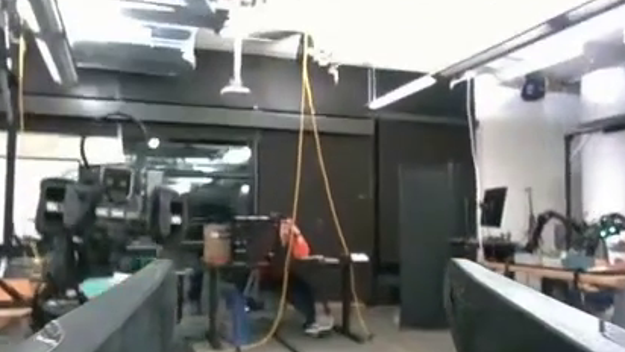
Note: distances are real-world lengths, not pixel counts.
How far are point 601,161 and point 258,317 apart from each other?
3.666 meters

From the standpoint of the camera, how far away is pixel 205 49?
5103 mm

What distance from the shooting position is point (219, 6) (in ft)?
12.586

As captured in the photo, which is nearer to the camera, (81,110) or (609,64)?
(81,110)

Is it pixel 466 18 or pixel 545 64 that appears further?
pixel 545 64

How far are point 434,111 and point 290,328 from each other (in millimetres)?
2829

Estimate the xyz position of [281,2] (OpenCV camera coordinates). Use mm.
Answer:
(-269, -1456, 4232)

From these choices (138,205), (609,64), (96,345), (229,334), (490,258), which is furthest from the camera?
(609,64)

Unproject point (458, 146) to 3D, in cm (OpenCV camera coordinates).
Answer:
(159.7, -31.8, 559.9)

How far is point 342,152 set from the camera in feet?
17.441

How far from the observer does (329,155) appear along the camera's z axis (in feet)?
17.323

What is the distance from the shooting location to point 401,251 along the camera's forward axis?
5050 mm

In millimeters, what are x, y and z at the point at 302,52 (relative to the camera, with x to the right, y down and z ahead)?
(-112, -1269, 5189)

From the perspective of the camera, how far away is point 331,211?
5.207 metres

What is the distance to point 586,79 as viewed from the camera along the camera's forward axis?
5262mm

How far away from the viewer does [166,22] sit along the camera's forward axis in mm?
3941

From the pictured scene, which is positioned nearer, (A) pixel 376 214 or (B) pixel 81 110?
(B) pixel 81 110

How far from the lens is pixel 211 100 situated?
198.34 inches

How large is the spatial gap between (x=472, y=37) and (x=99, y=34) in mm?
3470

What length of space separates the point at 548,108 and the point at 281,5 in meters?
3.021

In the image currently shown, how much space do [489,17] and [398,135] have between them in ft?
4.776

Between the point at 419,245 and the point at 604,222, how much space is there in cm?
183.9

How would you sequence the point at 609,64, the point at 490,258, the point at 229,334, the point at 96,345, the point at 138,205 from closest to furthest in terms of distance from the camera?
the point at 96,345 → the point at 138,205 → the point at 490,258 → the point at 229,334 → the point at 609,64
